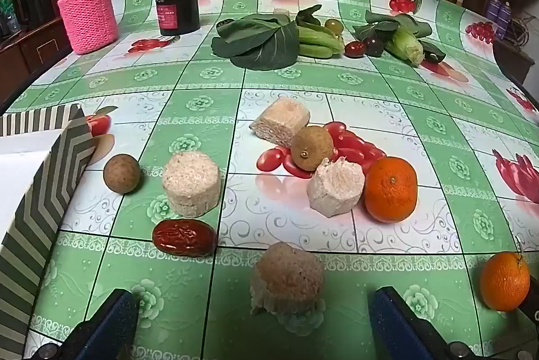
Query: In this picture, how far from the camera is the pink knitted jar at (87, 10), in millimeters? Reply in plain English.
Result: The z-distance from the camera to the pink knitted jar at (87, 10) is 252 millimeters.
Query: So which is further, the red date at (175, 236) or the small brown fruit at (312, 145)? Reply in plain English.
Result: Depth comparison of the red date at (175, 236) and the small brown fruit at (312, 145): the farther is the small brown fruit.
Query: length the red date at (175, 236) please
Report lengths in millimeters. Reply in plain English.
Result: The longest side of the red date at (175, 236) is approximately 28 millimeters.
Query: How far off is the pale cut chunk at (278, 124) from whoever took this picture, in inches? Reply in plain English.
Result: Looking through the camera, the pale cut chunk at (278, 124) is about 5.9 inches away.
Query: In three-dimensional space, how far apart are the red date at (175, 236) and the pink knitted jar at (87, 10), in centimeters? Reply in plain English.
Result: The straight-line distance between the red date at (175, 236) and the pink knitted jar at (87, 10) is 36.6 centimeters.
